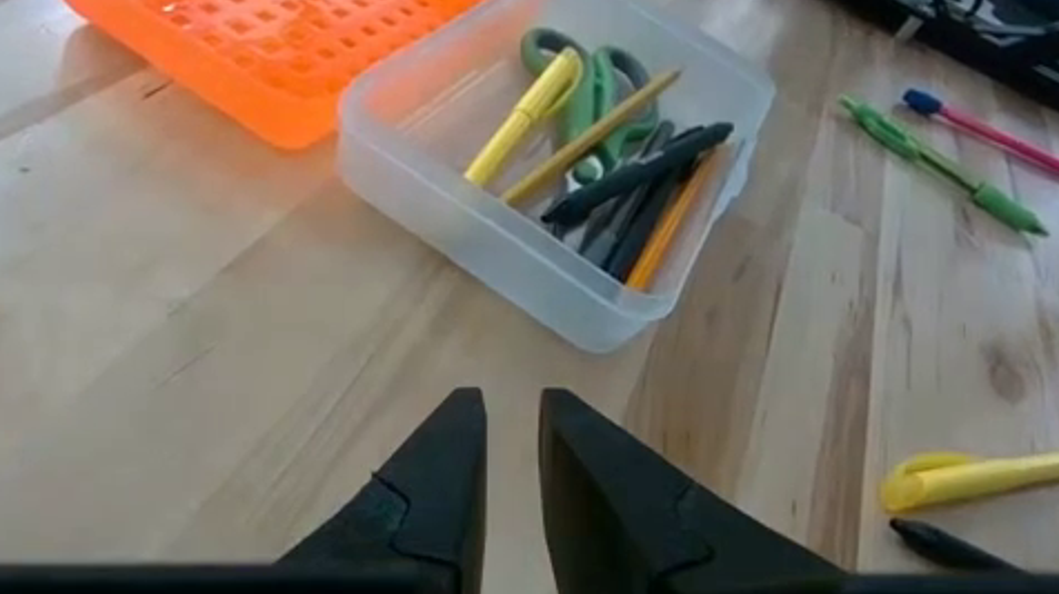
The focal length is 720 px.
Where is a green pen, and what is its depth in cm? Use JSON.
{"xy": [891, 136], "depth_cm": 44.9}
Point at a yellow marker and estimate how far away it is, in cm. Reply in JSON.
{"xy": [935, 477], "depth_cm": 25.4}
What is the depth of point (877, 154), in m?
0.437
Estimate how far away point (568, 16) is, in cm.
38.6
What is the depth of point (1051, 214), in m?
0.458
